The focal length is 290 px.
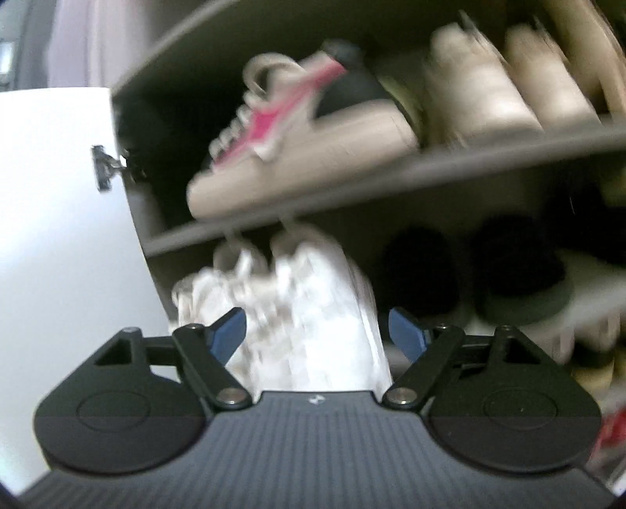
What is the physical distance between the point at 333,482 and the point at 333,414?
0.018 metres

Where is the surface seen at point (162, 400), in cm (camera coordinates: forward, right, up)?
(5.3, -3.5, -3.3)

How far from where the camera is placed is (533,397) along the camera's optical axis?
5.0 cm

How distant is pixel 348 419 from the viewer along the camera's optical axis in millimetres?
53

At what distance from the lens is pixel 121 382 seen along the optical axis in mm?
56

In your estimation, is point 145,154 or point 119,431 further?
point 145,154

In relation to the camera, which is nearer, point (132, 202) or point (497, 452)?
point (497, 452)

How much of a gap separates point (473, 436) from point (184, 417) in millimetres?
59

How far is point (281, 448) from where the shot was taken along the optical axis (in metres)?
0.045

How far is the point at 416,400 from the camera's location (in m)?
0.058

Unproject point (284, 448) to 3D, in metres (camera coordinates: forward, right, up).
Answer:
(0.045, -0.006, -0.035)

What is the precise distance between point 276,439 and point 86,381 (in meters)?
0.052

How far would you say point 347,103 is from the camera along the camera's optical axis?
0.178 metres

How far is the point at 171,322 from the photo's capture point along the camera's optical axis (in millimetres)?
278

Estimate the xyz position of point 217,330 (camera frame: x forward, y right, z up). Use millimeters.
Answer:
(100, -36, -27)

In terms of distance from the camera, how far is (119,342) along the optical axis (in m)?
0.076

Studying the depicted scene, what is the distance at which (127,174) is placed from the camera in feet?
0.857

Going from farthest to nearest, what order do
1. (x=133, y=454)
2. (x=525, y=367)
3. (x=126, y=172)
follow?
(x=126, y=172), (x=525, y=367), (x=133, y=454)

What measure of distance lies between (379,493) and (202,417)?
38 mm

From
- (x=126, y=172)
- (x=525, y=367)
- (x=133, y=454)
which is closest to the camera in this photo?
(x=133, y=454)

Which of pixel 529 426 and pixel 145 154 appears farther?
pixel 145 154

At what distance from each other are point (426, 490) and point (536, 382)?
42 mm

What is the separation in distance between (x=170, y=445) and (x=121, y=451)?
11mm
